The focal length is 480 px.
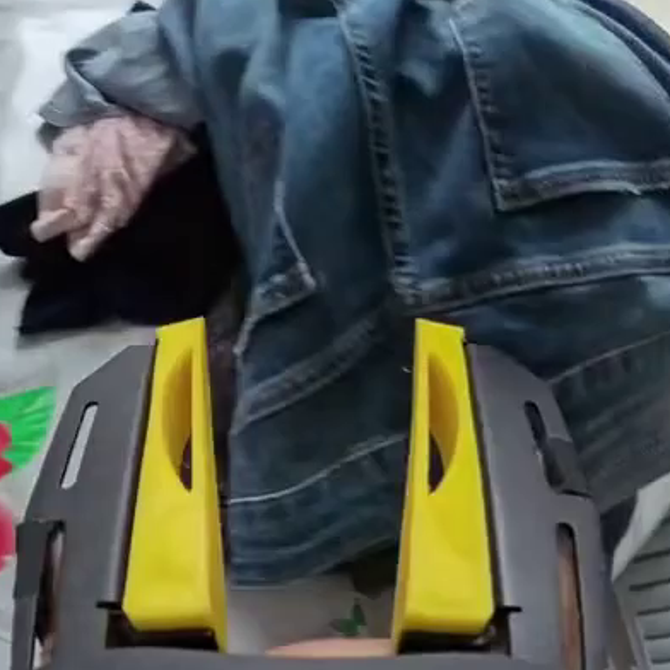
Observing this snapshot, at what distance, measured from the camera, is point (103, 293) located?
0.413 metres

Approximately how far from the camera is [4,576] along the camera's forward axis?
27.1 cm

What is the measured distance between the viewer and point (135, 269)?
16.56 inches

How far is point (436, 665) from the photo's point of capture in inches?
1.89

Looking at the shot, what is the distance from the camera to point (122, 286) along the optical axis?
41.8cm

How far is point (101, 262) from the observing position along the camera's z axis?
41.6 cm

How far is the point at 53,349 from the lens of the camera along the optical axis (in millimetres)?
380

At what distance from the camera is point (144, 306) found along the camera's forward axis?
42.0 centimetres
